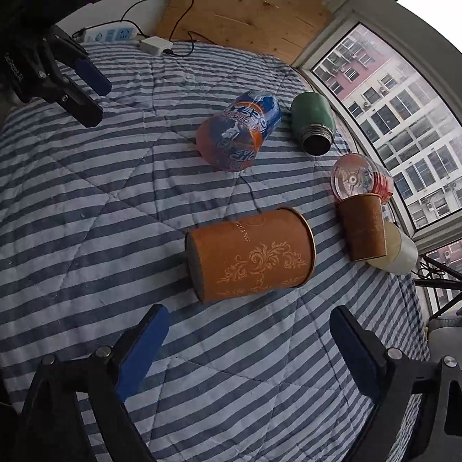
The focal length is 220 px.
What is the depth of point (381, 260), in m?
0.280
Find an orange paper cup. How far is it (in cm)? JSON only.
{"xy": [256, 254], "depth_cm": 14.8}
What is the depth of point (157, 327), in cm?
9.7
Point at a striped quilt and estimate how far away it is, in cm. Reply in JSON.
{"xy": [88, 214], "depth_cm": 15.1}
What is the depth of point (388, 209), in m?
0.465
